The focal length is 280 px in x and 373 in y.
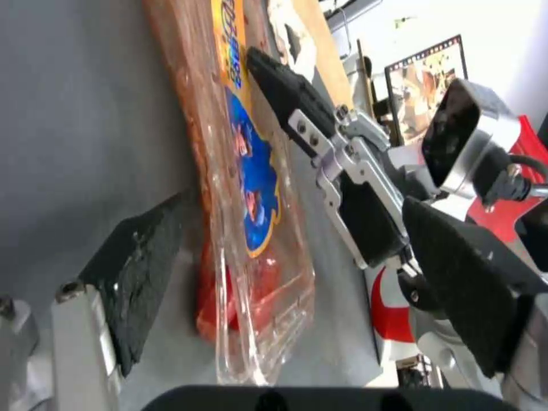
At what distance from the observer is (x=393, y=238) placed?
0.161 meters

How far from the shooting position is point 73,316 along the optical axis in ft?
0.216

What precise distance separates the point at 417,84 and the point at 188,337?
1.551 m

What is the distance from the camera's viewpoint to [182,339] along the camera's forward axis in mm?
125

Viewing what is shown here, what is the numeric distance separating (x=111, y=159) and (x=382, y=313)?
1.542ft

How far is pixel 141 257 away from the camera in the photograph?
86 mm

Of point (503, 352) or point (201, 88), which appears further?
point (201, 88)

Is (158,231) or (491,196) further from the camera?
(491,196)

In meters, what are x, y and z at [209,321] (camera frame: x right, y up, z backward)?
(-0.030, -0.040, -0.128)

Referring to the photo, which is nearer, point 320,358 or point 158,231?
point 158,231

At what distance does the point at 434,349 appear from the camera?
259 millimetres

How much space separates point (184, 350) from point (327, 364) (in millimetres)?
184

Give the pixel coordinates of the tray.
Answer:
(245, 189)

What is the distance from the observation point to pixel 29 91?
0.089 metres

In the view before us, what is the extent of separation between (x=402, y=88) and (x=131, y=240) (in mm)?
1548

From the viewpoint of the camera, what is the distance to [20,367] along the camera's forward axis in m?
0.066

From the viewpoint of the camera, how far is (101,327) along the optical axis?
0.227 feet

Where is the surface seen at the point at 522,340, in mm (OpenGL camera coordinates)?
(65, -26, -72)
